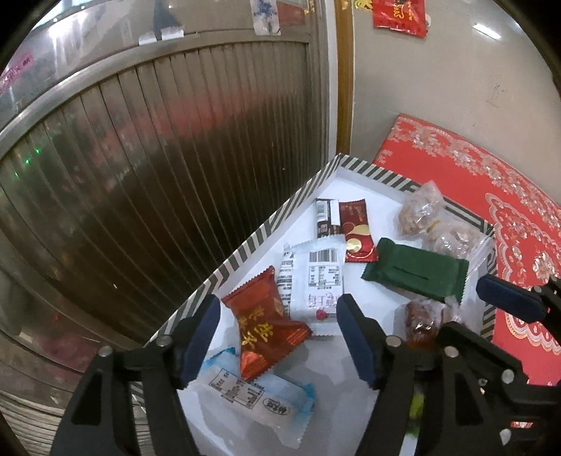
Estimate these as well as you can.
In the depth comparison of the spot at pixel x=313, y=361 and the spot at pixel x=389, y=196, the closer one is the spot at pixel x=313, y=361.
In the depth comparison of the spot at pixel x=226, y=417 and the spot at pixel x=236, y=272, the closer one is the spot at pixel x=226, y=417.
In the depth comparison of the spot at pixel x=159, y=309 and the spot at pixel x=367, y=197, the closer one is the spot at pixel x=367, y=197.
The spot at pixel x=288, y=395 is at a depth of 11 cm.
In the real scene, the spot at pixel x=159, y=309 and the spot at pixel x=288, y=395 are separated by 27 cm, point to point.
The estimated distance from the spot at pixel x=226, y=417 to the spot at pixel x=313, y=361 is 8 cm.
